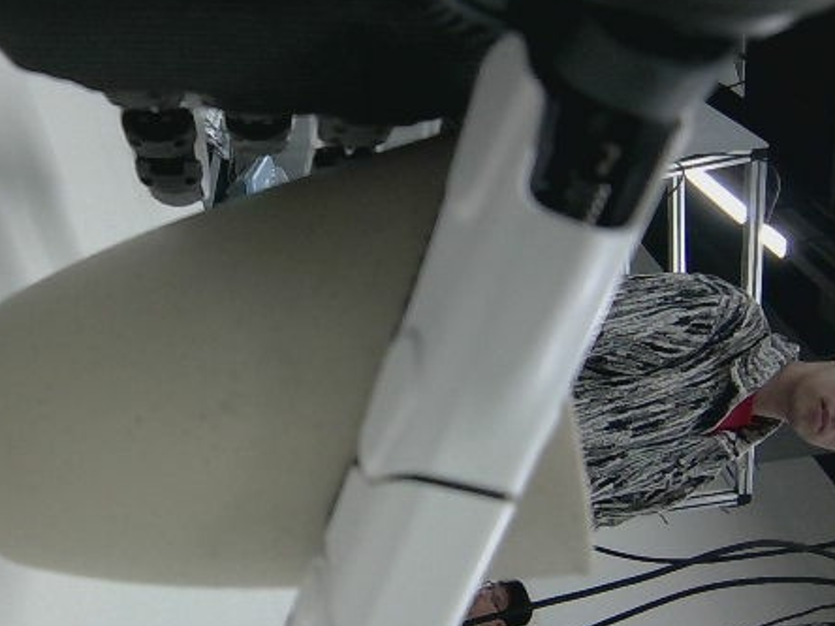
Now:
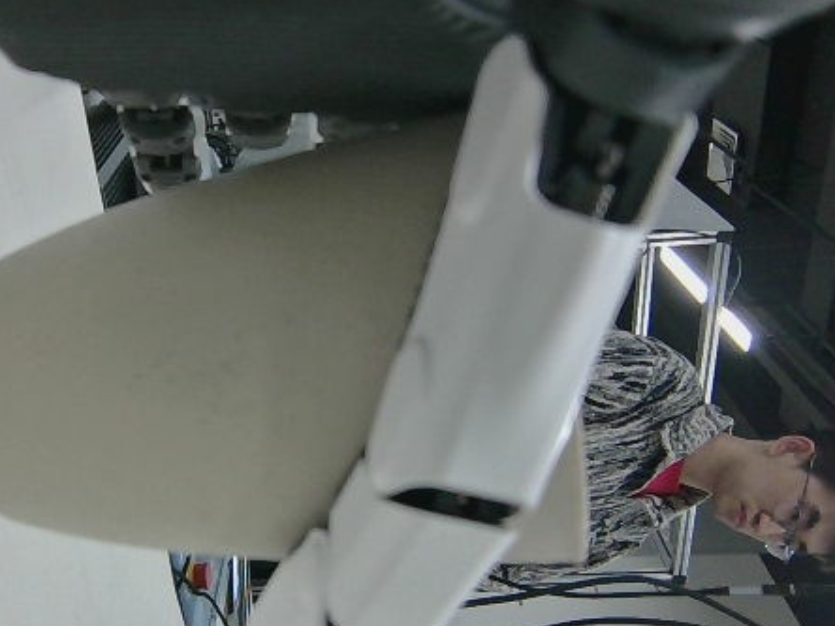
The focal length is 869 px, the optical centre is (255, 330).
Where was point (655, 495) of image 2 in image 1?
[729, 430]
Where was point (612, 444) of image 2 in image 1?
[682, 387]
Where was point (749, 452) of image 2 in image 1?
[821, 378]
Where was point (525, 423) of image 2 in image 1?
moved
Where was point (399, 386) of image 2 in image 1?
moved
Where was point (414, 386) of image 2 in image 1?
moved
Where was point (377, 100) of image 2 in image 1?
on the gripper
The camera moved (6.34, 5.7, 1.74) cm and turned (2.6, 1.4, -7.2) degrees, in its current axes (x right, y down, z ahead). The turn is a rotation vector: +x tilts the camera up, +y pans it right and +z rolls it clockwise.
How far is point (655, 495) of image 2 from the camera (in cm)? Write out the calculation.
Same point in image 1: (729, 430)
Lens distortion: small
With the camera's turn undone = (729, 430) rotated by (-2.6, -1.4, 7.2) degrees = (687, 526)
Shift in x = 687 - 655 = 32 px
Pixels from centre = 687 - 255 = 432 px
Depth = (focal length · move right - pixels from centre · move ahead) / shift = (869 · 6.34 - 432 · 1.74) / 32 = (5509.46 - 751.68) / 32 = 4757.78 / 32 = 148.7 cm
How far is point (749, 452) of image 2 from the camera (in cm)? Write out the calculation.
Same point in image 1: (821, 378)
Lens distortion: small
With the camera's turn undone = (821, 378) rotated by (-2.6, -1.4, 7.2) degrees = (781, 485)
Shift in y = 485 - 452 = 33 px
Pixels from centre = 485 - 330 = 155 px
Depth = (focal length · move down - pixels from centre · move ahead) / shift = (869 · 5.7 - 155 · 1.74) / 33 = (4953.3 - 269.7) / 33 = 4683.6 / 33 = 141.9 cm
